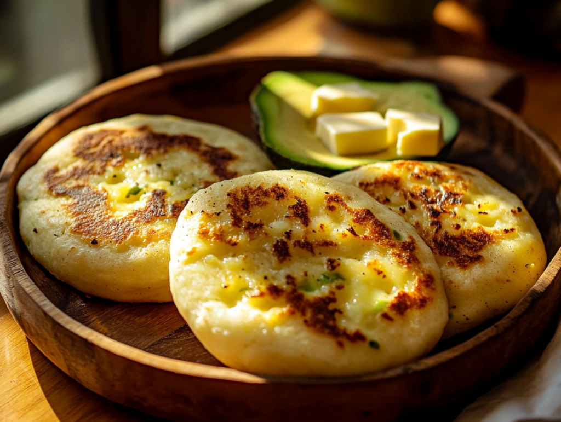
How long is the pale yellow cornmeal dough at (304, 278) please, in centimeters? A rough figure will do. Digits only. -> 10
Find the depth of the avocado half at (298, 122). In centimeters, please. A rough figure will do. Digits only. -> 42
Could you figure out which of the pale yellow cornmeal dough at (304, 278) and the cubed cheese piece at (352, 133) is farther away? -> cubed cheese piece
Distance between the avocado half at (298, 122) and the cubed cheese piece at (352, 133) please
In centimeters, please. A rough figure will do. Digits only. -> 4
